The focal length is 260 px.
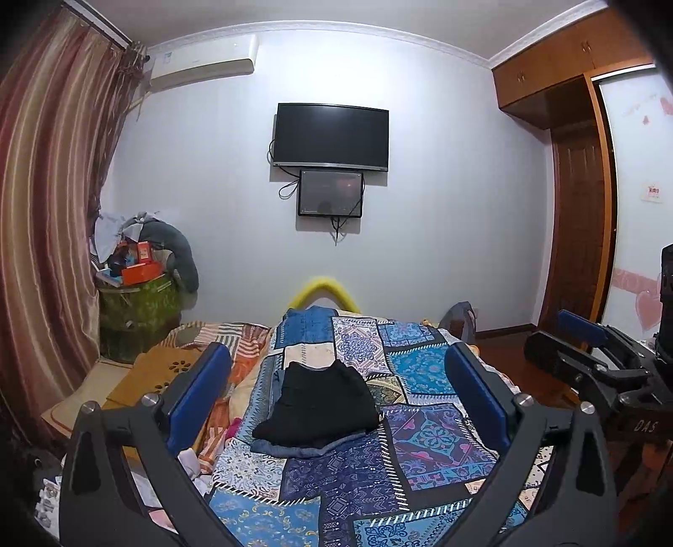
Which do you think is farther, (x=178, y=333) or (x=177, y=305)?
(x=177, y=305)

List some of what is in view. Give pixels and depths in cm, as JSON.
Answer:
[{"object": "folded black pants", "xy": [322, 404], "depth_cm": 51.4}, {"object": "blue garment", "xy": [295, 449], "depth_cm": 42.6}, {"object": "patchwork bed", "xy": [438, 434], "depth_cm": 41.7}]

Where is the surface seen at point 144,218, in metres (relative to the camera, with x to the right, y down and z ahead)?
(-1.216, -0.337, 1.275)

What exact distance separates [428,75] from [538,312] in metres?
2.404

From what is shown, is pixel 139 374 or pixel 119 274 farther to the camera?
pixel 119 274

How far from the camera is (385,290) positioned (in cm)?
179.8

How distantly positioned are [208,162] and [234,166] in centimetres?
19.5

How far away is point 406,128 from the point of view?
1.566 meters

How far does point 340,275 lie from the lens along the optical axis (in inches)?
68.28

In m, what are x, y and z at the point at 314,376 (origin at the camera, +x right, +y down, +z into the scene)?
(-0.059, 0.264, 0.619)

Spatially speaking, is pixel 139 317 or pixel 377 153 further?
pixel 377 153

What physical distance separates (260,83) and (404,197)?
129.9 centimetres

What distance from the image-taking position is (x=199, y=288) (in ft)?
5.323

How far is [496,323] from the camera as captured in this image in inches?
79.68

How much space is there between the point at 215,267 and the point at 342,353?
119.8 centimetres

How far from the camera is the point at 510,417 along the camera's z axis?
74 mm

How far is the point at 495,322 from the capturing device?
202.0cm

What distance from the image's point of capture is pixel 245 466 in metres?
0.350
